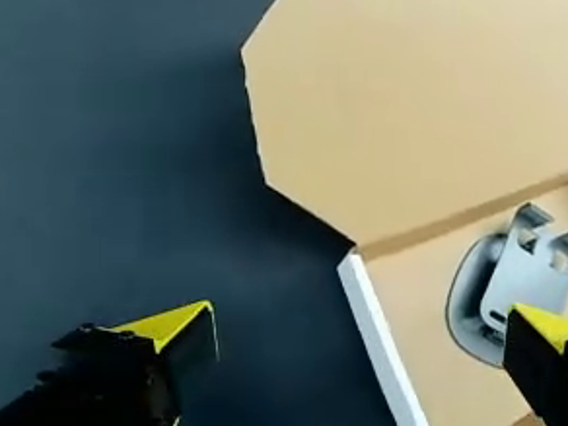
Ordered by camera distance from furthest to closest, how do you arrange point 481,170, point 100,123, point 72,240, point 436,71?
1. point 100,123
2. point 72,240
3. point 481,170
4. point 436,71

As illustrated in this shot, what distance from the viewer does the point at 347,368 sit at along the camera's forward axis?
213mm

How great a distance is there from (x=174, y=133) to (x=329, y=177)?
119mm

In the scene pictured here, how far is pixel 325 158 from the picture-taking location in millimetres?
170

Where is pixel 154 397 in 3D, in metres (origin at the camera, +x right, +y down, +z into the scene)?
(-0.029, 0.039, 0.078)

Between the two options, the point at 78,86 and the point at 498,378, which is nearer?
the point at 498,378

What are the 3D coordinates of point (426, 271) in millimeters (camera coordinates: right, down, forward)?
(82, 35, 227)

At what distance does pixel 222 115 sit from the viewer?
251 millimetres

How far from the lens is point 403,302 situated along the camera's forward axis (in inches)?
8.74

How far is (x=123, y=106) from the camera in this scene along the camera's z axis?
24.9 cm

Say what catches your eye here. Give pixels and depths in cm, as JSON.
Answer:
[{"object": "phone stand", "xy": [512, 269], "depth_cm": 21.0}]

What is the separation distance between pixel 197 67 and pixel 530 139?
0.21 m

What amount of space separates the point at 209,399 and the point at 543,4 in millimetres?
281

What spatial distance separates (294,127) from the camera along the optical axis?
0.16 meters

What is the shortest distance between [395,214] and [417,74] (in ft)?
0.22

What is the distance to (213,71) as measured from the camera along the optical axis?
0.26 m

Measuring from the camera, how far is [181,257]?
0.23 metres

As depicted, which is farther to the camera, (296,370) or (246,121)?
(246,121)
